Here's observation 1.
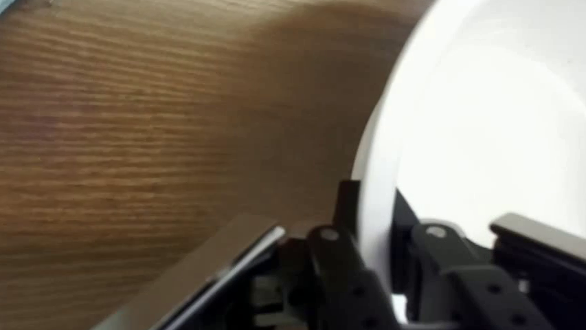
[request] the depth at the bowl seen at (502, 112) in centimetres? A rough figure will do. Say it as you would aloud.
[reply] twenty-one centimetres
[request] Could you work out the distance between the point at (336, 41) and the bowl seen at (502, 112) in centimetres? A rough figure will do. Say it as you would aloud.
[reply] eight centimetres
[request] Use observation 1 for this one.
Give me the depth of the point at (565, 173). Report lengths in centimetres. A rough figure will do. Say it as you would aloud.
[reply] twenty-three centimetres
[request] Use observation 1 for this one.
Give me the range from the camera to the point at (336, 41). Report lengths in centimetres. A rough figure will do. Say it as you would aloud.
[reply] twenty-two centimetres
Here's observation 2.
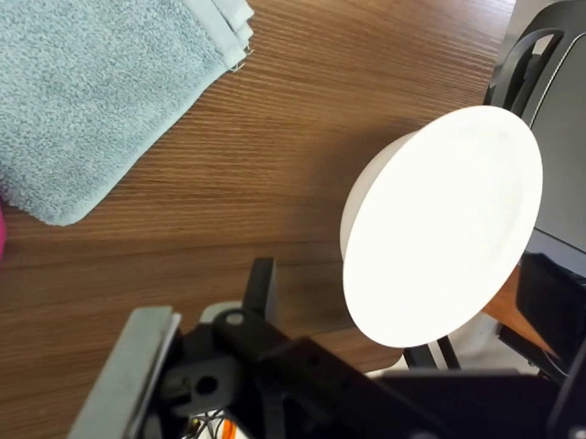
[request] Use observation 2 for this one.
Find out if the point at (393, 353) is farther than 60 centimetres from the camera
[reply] nope
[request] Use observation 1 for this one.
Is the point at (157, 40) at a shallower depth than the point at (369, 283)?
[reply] nope
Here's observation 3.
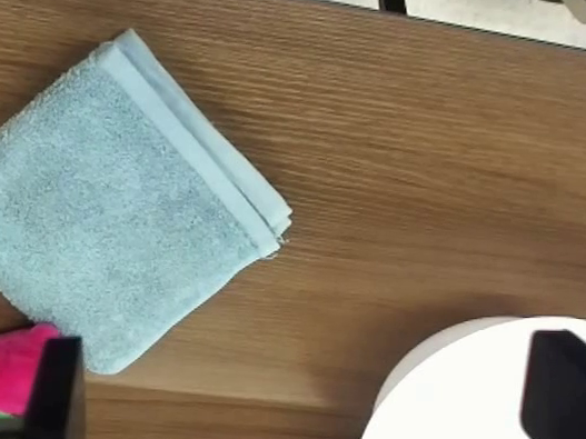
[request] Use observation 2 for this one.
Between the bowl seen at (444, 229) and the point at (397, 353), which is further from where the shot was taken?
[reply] the point at (397, 353)
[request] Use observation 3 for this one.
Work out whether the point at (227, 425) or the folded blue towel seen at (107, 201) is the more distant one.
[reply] the point at (227, 425)
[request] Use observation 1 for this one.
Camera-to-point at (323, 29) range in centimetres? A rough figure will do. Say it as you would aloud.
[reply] twenty-two centimetres
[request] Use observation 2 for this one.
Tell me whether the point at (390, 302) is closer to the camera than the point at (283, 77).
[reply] nope
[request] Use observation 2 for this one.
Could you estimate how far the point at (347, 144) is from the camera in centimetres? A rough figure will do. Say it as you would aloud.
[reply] thirty-six centimetres
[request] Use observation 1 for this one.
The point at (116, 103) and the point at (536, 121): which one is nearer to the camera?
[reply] the point at (116, 103)
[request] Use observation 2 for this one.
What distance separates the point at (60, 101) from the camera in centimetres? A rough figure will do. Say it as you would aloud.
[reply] twenty-four centimetres
